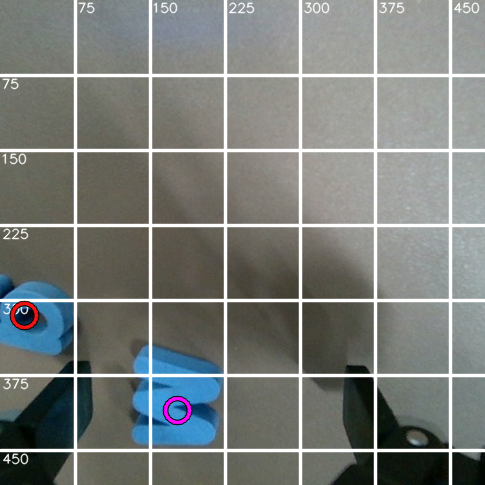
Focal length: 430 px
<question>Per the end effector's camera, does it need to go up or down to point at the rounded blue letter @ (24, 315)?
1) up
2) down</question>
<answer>1</answer>
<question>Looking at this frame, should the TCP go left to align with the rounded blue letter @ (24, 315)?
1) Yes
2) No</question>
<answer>1</answer>
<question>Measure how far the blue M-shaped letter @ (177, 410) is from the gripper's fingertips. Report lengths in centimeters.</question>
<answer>1.8 cm</answer>
